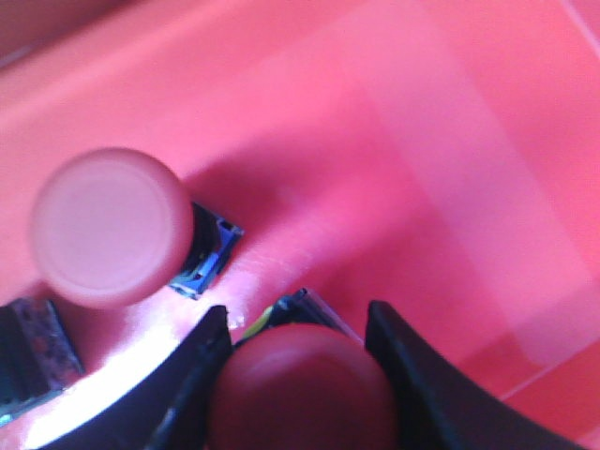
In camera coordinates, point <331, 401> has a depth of 8.8 centimeters.
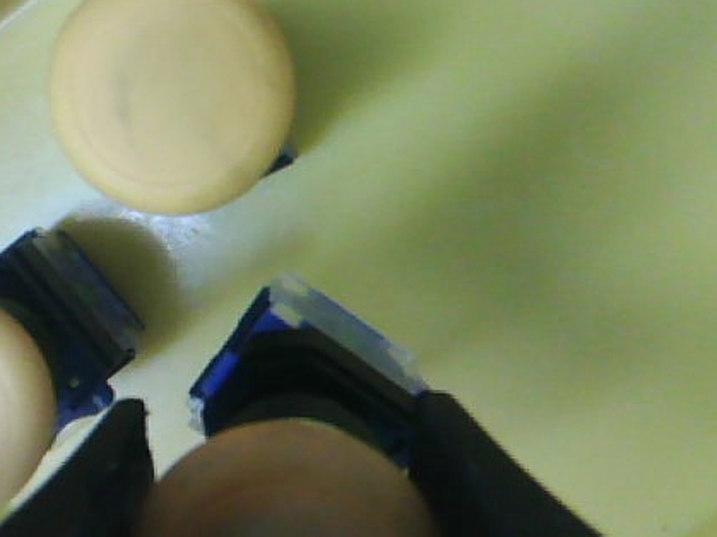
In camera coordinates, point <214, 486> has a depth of 9.3 centimeters.
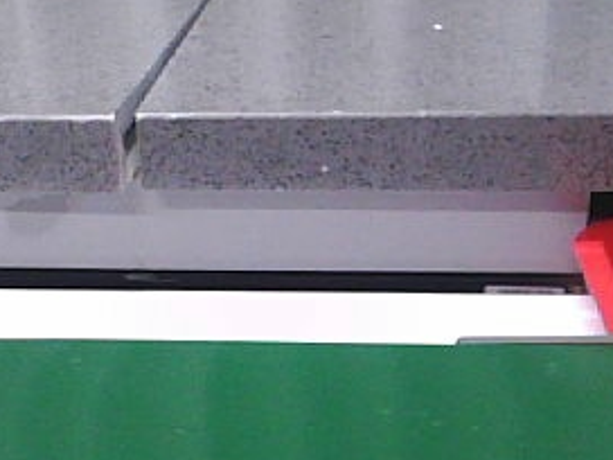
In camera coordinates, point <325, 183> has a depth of 53.1 centimeters.
